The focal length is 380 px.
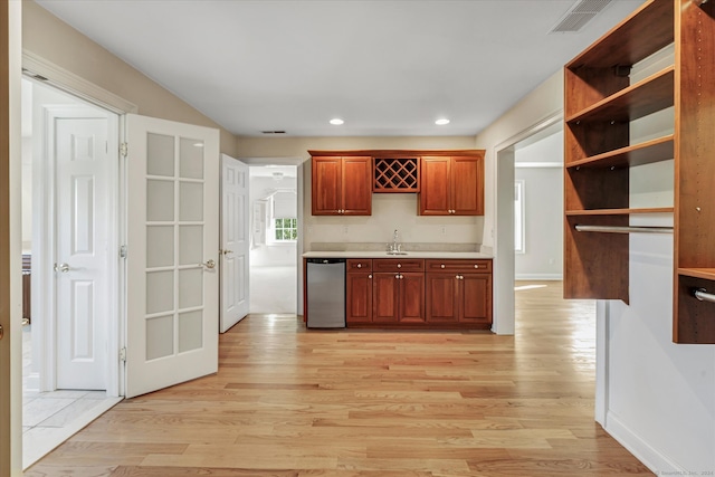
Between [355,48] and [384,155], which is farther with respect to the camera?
[384,155]

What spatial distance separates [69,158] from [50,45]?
0.90 m

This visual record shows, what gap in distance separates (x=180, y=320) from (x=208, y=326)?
0.79 ft

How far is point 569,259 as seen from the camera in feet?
6.79

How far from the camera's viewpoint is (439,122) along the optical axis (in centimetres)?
446

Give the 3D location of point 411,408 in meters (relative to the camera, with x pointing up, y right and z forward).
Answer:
(-1.16, 0.37, 2.62)

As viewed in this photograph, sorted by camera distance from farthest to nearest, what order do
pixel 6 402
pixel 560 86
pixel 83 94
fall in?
pixel 560 86
pixel 83 94
pixel 6 402

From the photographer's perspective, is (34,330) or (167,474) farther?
(34,330)

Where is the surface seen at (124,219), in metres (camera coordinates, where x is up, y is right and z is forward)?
(0.14, -1.68, 2.76)

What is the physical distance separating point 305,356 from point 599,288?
2.55 m

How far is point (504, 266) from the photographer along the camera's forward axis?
14.8 ft

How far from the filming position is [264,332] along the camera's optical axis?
14.8 ft

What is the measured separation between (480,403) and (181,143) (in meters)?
2.97

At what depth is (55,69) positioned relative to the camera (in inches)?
86.0

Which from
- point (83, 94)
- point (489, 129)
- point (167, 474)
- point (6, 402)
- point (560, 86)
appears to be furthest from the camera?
point (489, 129)

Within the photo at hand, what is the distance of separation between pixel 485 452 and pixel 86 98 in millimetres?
3220

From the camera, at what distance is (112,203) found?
9.11 ft

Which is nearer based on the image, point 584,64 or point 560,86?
point 584,64

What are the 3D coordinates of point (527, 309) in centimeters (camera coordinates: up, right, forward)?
(-106, 253, 569)

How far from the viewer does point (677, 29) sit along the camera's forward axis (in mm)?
1308

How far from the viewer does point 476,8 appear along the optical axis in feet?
7.05

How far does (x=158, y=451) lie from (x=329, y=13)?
265cm

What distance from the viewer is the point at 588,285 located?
2.08m
